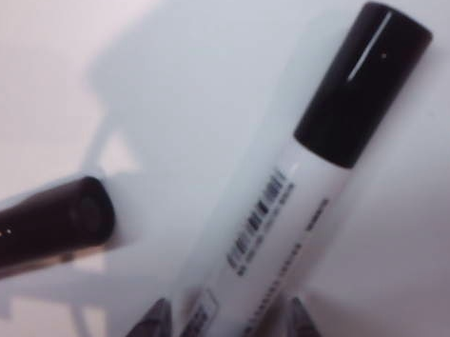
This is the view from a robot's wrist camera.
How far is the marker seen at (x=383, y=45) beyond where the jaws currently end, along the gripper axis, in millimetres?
14 millimetres.

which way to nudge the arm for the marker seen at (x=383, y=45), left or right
Right.

